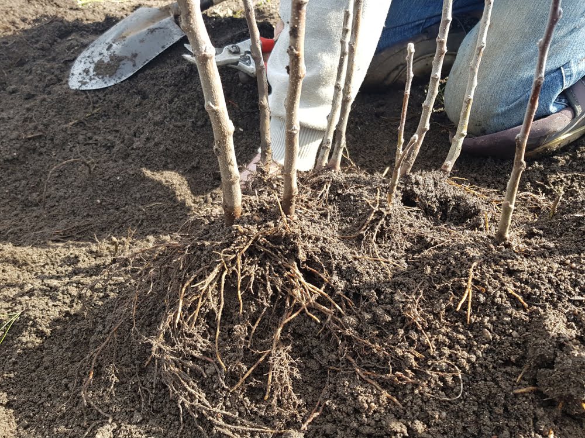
1. How far away from the viewer does the pruning shears located at (237,55) sit? Roughly is fine.
0.87 m.
2. What's the z-distance of pixel (503,13) from the camera? Roughly is fine.
0.76 m.
3. What is the distance between the camera and the metal shovel blade located at (125,48)? Roughly is fine.
0.95 m.
4. How far away from the viewer does pixel (331,48) sit? Roughly is fine.
0.70 m.
5. How far from the camera would you say pixel (498,103) is? Roughly is fine.
0.74 m.
6. In three-dimensional space, how far apart are the metal shovel blade located at (125,48) and the pruning shears located at (237,55)? Roughly is fine.
0.19 m.
